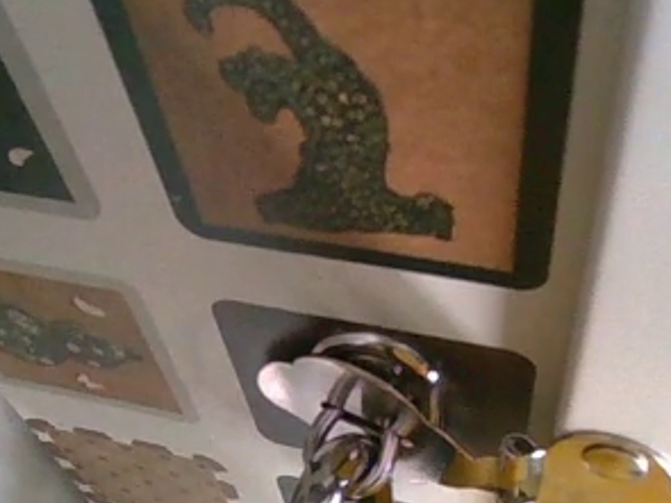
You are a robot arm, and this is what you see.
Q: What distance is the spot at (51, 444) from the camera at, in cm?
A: approximately 12.8 cm
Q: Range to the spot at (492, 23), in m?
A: approximately 0.051 m
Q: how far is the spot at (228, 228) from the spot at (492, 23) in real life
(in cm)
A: approximately 3.0 cm
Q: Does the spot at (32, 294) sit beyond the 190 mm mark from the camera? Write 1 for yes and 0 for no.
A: 0
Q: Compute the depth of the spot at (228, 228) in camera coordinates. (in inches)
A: approximately 2.8 in
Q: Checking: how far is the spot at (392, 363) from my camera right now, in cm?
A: approximately 7.7 cm
